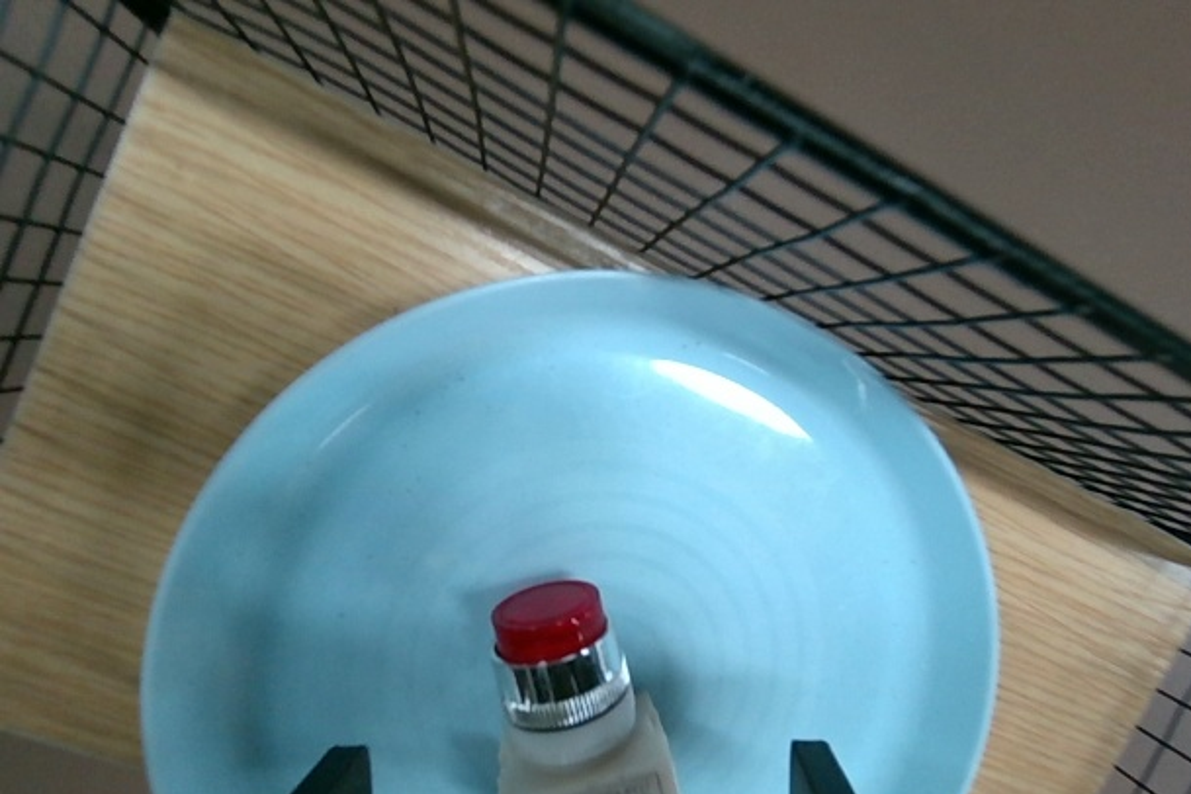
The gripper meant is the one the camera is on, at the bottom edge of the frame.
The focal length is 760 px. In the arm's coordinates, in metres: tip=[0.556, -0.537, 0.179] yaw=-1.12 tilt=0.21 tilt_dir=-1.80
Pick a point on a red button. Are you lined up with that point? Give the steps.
Red button: at (570, 742)
Where the gripper would land: (584, 764)
Gap right in the image ≈ -0.003 m
Gap up in the image ≈ 0.008 m
Image right, in the arm's axes = (cos(yaw), sin(yaw)) = (cos(-1.12), sin(-1.12)) = (0.436, -0.900)
Image up, in the arm's axes = (-sin(yaw), cos(yaw)) = (0.900, 0.436)
Move = gap right * image right + gap up * image up = -0.003 * (0.436, -0.900) + 0.008 * (0.900, 0.436) = (0.006, 0.006) m
Goal = tip + move = (0.556, -0.537) + (0.006, 0.006) = (0.562, -0.531) m
Distance to move = sqrt(0.006^2 + 0.006^2) = 0.008 m
Lined up (within 0.02 m)? 0.008 < 0.02, so yes
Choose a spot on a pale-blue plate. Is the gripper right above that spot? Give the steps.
Pale-blue plate: at (765, 511)
Where the gripper would land: (584, 764)
Gap right in the image ≈ 0.047 m
Gap up in the image ≈ 0.048 m
Image right, in the arm's axes = (cos(yaw), sin(yaw)) = (cos(-1.12), sin(-1.12)) = (0.436, -0.900)
Image up, in the arm's axes = (-sin(yaw), cos(yaw)) = (0.900, 0.436)
Move = gap right * image right + gap up * image up = 0.047 * (0.436, -0.900) + 0.048 * (0.900, 0.436) = (0.064, -0.021) m
Goal = tip + move = (0.556, -0.537) + (0.064, -0.021) = (0.620, -0.558) m
Distance to move = sqrt(0.064^2 + (-0.021)^2) = 0.067 m
Lined up (within 0.02 m)? 0.067 >= 0.02, so no
